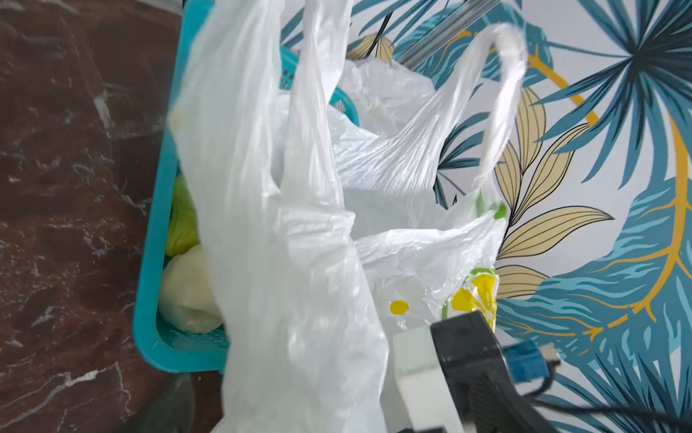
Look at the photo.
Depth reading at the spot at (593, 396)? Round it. 65 centimeters.
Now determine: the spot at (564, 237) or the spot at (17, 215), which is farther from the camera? The spot at (564, 237).
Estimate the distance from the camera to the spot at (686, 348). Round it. 56 centimeters.
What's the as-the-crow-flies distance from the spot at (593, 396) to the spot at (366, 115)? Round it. 70 centimeters.
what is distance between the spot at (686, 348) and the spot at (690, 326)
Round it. 4 centimeters.
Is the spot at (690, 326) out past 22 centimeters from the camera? Yes.
